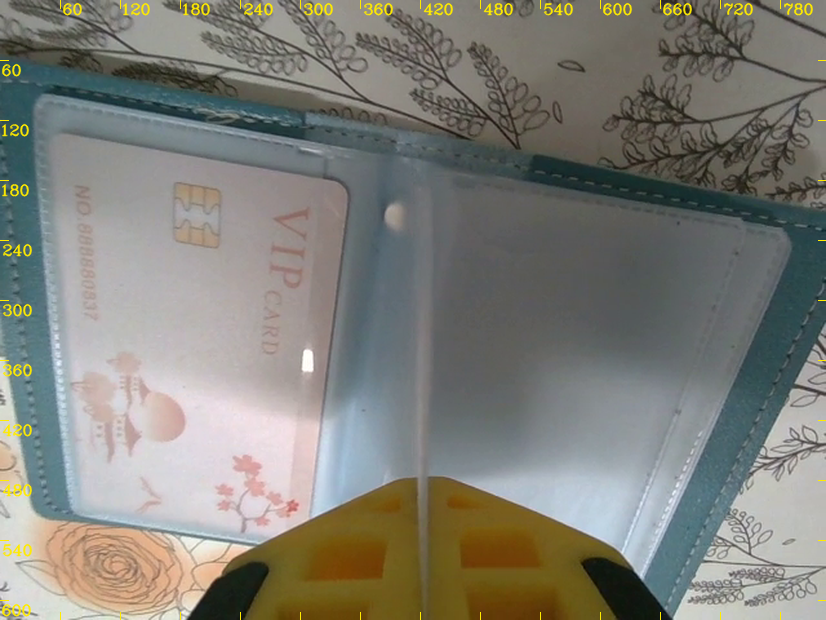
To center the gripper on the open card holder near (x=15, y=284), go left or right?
left
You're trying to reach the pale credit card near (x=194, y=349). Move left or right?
left
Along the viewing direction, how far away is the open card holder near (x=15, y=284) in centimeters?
10.4
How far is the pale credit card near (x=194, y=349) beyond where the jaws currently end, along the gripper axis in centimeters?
2.5
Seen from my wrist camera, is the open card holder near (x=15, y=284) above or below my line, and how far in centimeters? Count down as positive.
-3.2
